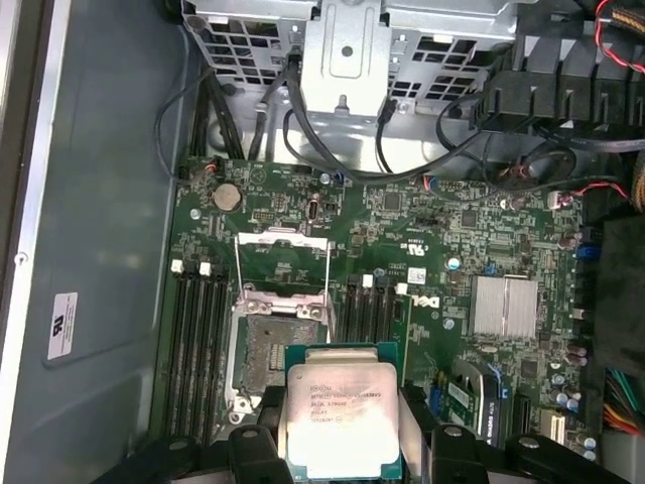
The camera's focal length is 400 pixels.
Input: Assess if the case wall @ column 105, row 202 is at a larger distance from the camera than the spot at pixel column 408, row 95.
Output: Nope.
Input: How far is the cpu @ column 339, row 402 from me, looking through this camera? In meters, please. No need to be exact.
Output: 0.15 m.
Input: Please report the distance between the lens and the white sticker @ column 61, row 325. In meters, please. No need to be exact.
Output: 0.19 m.
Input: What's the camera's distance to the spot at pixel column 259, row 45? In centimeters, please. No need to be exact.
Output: 26 cm.
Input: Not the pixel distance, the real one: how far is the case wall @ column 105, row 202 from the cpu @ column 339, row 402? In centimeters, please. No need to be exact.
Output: 16 cm.
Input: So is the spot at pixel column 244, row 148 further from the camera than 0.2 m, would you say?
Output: Yep.
